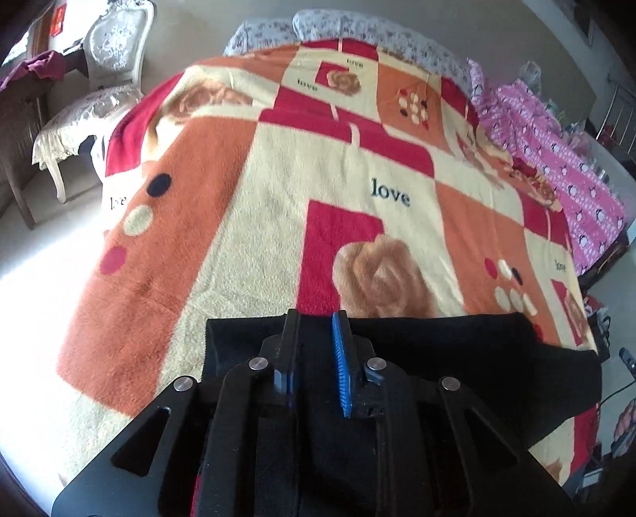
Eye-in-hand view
Find the distance between the fleece blanket at (258, 247) and the surface at (425, 391). Use meters. No need to be exact. Leave out the unit.
Answer:
0.18
Does the surface at (137, 226) or the surface at (507, 290) sit farther from the camera?
Answer:
surface at (507, 290)
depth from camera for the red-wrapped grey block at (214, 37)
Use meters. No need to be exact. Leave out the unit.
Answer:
not in view
